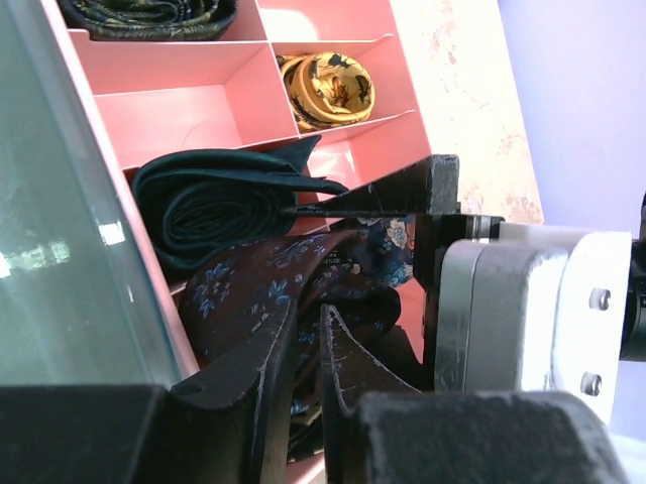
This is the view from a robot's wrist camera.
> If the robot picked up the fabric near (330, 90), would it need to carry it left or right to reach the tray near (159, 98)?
left
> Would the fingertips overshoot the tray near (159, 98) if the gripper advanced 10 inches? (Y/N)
Y
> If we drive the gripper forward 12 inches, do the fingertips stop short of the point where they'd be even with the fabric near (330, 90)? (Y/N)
N
